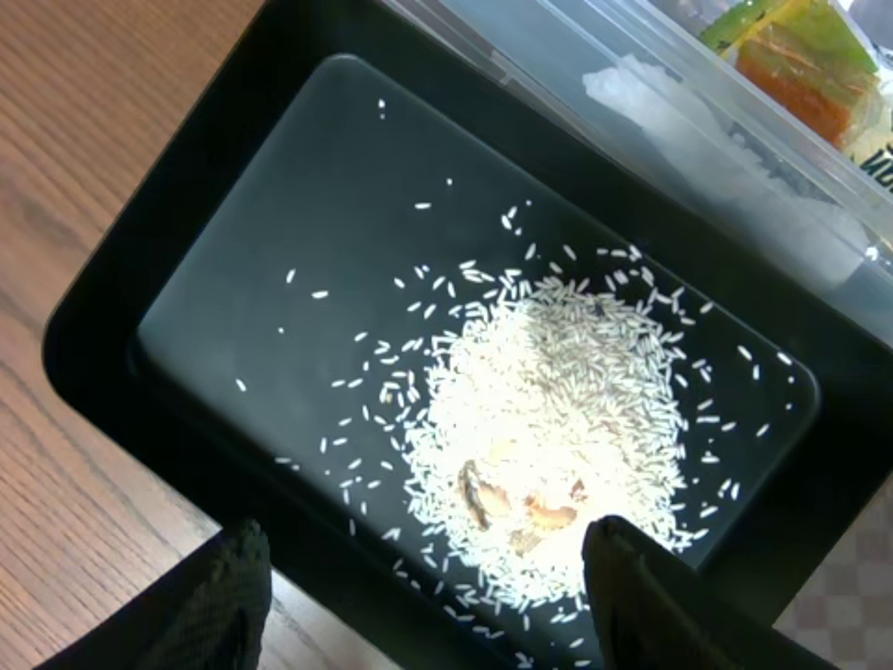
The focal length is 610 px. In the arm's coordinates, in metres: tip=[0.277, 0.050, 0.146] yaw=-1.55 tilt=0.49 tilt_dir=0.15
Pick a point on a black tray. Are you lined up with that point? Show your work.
Black tray: at (213, 341)
Going straight down, the gripper lands at: (443, 430)
Gap right in the picture: about -0.099 m
Gap up in the picture: about 0.035 m
Picture right, in the arm's axes = (cos(yaw), sin(yaw)) = (cos(-1.55), sin(-1.55)) = (0.021, -1.000)
Picture up, in the arm's axes = (-sin(yaw), cos(yaw)) = (1.000, 0.021)
Move = gap right * picture right + gap up * picture up = -0.099 * (0.021, -1.000) + 0.035 * (1.000, 0.021) = (0.033, 0.100) m
Target = tip + move = (0.277, 0.050) + (0.033, 0.100) = (0.310, 0.150) m
Distance to move = sqrt(0.033^2 + 0.100^2) = 0.105 m
Lined up (within 0.02 m)? 0.105 >= 0.02, so no
